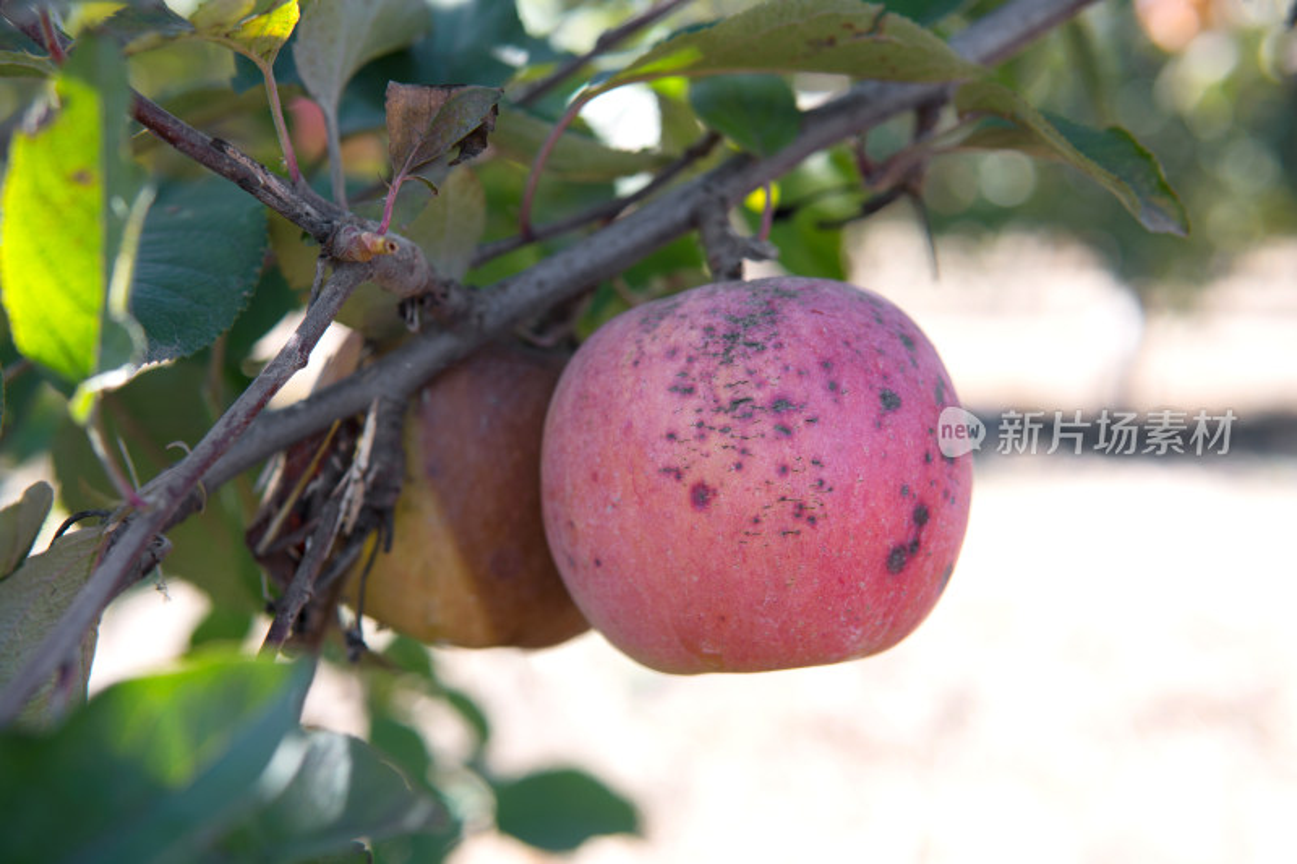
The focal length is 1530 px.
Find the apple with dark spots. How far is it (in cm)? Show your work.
Position in the image: (753, 479)
Opposite edges: (545, 504), (967, 459)
Apparent size = √((967 − 545)² + (504 − 459)²) = 424 px
Real size ≈ 7.9 cm
Depth = focal length × real size / apparent size = 1530 × 7.9 / 424 = 28.5 cm
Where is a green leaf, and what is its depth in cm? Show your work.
Position in the image: (1083, 154)
Opposite edges: (960, 88), (1187, 214)
Apparent size = √((1187 − 960)² + (214 − 88)²) = 260 px
Real size ≈ 5.2 cm
Depth = focal length × real size / apparent size = 1530 × 5.2 / 260 = 30.6 cm
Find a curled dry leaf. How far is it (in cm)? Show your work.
Position in the image: (436, 124)
Opposite edges: (388, 138), (496, 106)
Apparent size = √((496 − 388)² + (138 − 106)²) = 113 px
Real size ≈ 1.9 cm
Depth = focal length × real size / apparent size = 1530 × 1.9 / 113 = 25.7 cm
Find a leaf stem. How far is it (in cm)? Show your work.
Position in the image: (279, 122)
Opposite edges: (263, 62), (297, 182)
Apparent size = √((297 − 263)² + (182 − 62)²) = 125 px
Real size ≈ 2.1 cm
Depth = focal length × real size / apparent size = 1530 × 2.1 / 125 = 25.7 cm
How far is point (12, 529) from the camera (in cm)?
25.5
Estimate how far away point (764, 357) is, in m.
0.280
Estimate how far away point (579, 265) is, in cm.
32.5
